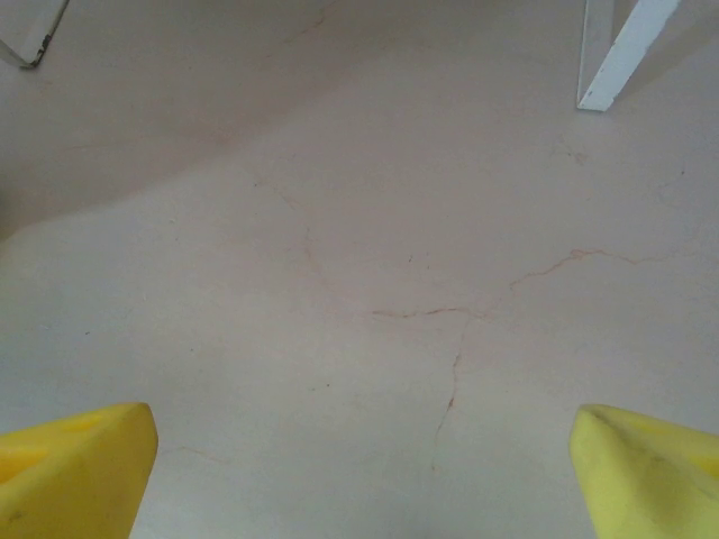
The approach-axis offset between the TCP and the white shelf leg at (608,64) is 109 mm.
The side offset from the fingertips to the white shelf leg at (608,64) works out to 89 mm to the right.
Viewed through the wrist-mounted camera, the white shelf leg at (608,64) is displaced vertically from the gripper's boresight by 67 mm up.
